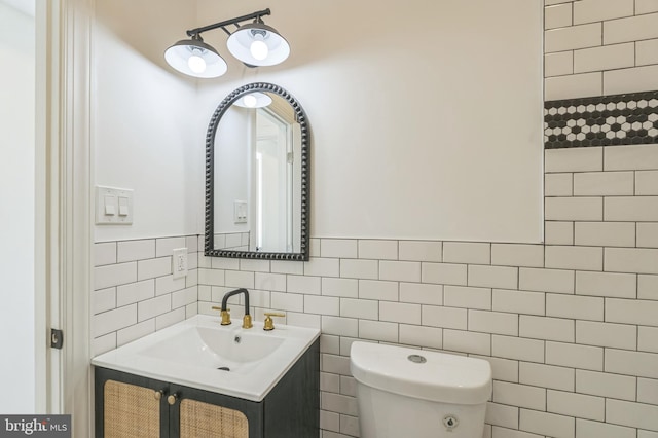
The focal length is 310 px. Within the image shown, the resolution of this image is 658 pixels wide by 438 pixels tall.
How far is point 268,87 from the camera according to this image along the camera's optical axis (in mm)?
1345

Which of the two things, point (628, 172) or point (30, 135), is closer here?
point (628, 172)

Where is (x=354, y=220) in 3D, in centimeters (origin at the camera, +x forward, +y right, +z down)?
(125, 10, 1)

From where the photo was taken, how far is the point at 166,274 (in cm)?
131

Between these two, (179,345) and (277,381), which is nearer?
(277,381)

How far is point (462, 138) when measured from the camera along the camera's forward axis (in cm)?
112

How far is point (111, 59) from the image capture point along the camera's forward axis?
1.10 meters

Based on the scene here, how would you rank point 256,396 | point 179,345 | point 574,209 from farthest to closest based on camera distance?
point 179,345 > point 574,209 > point 256,396

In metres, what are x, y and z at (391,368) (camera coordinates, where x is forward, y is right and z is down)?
(1.00, 0.20, 0.48)

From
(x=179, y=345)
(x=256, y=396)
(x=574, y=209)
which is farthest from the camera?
(x=179, y=345)

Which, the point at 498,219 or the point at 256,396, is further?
the point at 498,219

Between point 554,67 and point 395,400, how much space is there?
1.20m

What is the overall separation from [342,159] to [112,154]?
2.77ft

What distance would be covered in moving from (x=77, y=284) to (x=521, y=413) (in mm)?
1534

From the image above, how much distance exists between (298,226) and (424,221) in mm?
507

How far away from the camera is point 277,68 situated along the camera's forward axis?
1346 millimetres

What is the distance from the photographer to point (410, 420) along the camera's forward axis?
37.4 inches

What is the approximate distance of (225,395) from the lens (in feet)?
2.81

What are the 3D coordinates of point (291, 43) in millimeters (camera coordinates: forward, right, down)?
(1331, -161, -754)

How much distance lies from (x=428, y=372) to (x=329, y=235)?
60 cm

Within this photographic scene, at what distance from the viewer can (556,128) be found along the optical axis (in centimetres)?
101

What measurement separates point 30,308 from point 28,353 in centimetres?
23

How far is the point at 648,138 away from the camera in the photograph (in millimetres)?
936
